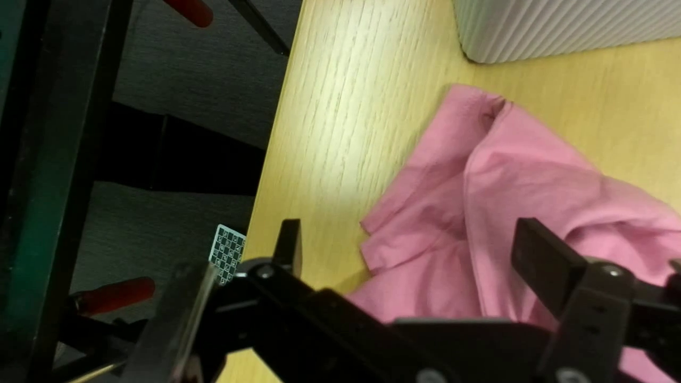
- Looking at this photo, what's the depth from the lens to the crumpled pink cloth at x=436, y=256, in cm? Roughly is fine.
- It's roughly 23 cm from the lens.
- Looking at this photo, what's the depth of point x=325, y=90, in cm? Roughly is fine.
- It's roughly 26 cm from the lens.
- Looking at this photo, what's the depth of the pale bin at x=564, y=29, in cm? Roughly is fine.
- It's roughly 19 cm from the lens.
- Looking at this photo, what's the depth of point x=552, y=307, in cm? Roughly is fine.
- It's roughly 13 cm from the lens.
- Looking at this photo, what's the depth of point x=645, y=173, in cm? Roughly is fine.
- It's roughly 22 cm from the lens.
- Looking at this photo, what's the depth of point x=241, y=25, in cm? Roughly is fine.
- It's roughly 109 cm from the lens.
